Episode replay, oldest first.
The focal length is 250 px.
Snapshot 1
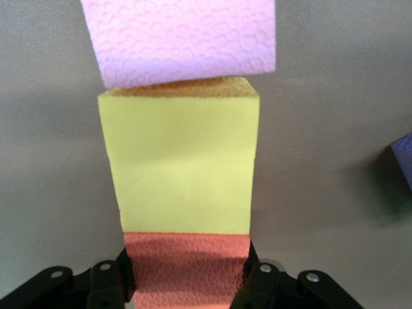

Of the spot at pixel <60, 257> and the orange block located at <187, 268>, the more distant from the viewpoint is the spot at pixel <60, 257>.
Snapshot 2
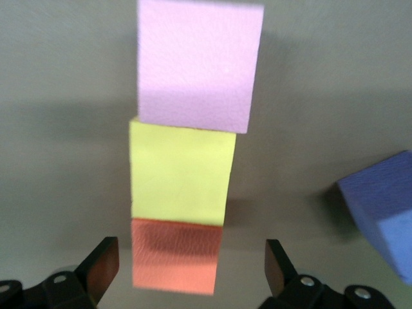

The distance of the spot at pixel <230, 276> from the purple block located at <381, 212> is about 151 mm.
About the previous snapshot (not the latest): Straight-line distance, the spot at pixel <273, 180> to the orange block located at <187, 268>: 82 mm.
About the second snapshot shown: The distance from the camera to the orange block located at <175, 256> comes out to 169 mm.
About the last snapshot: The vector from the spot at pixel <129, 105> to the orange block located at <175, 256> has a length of 114 mm.
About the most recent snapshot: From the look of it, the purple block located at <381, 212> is 162 mm from the camera.
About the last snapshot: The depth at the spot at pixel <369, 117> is 188 mm.
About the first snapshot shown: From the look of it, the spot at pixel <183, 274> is 121 mm from the camera.
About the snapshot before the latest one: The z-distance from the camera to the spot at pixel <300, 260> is 197 mm.
